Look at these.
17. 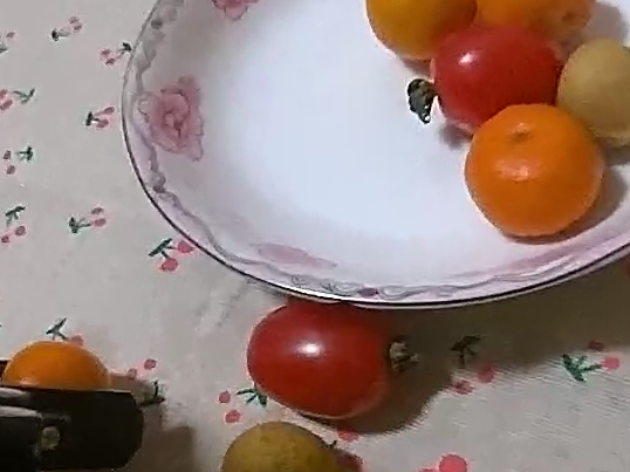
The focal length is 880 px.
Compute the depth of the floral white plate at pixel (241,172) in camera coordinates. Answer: 9.6 inches
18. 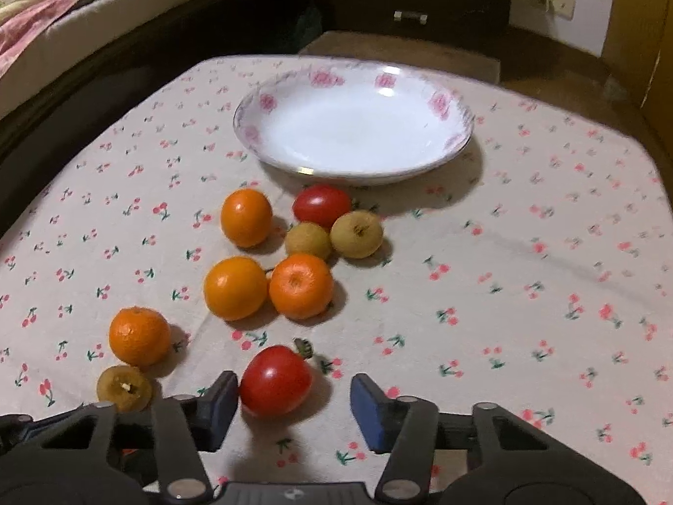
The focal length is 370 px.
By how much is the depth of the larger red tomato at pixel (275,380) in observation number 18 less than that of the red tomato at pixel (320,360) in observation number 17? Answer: 1.9 inches
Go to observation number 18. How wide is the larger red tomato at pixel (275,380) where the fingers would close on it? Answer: 1.1 inches
